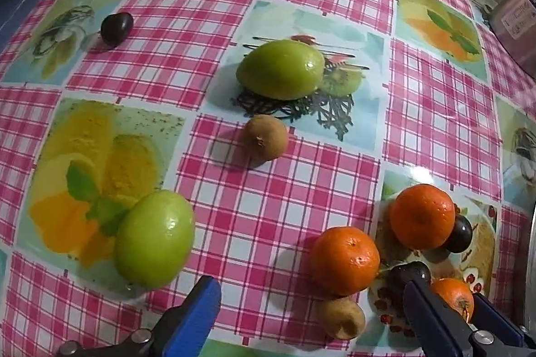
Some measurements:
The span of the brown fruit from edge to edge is 0.9 in.
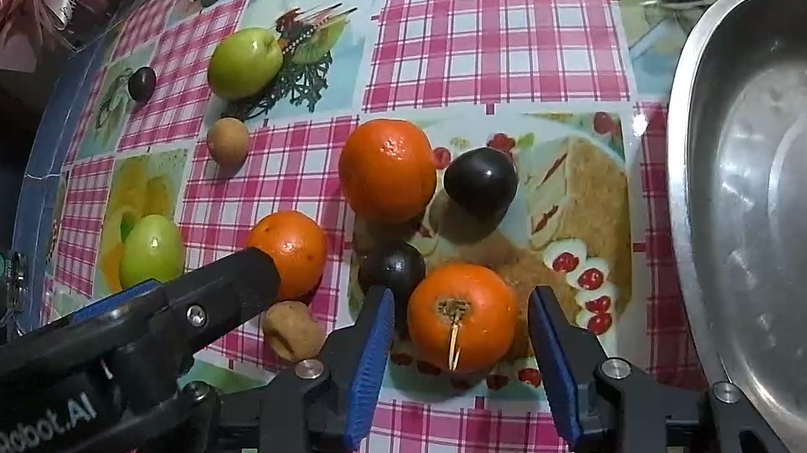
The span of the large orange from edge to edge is 1.4 in.
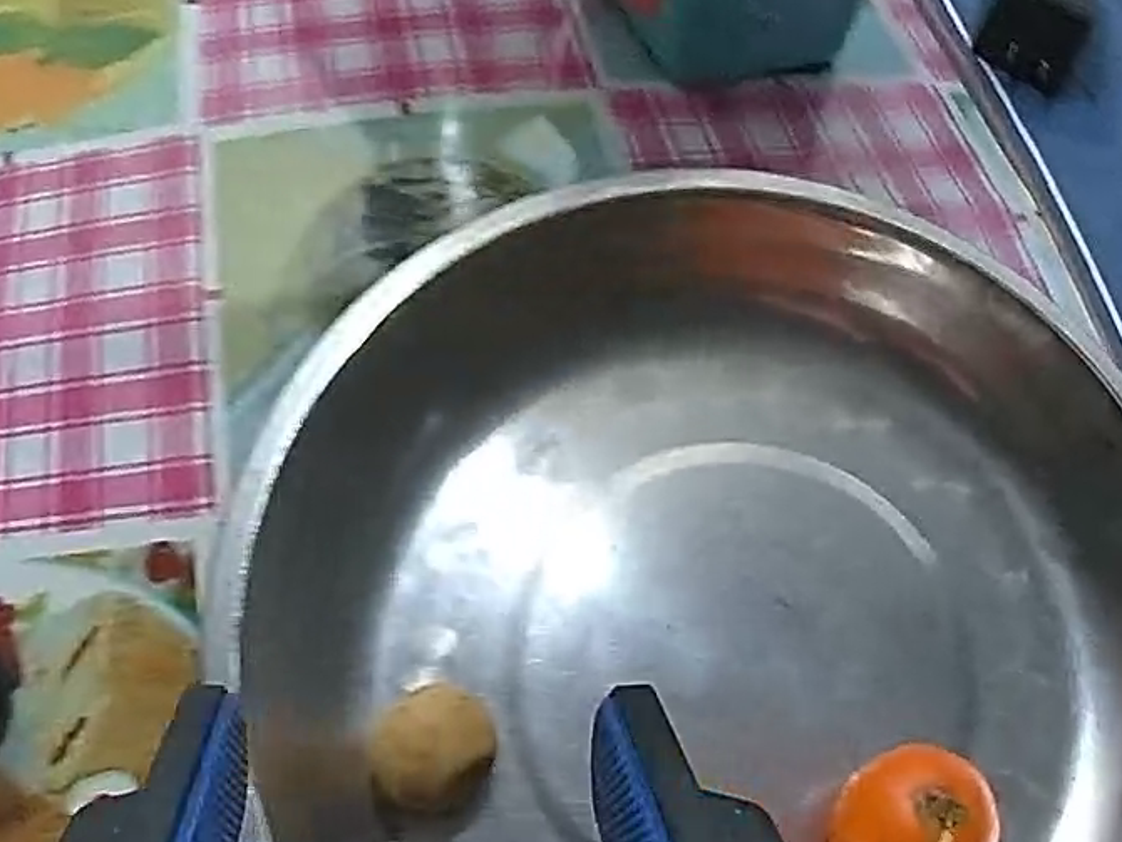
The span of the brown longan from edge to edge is 1.0 in.
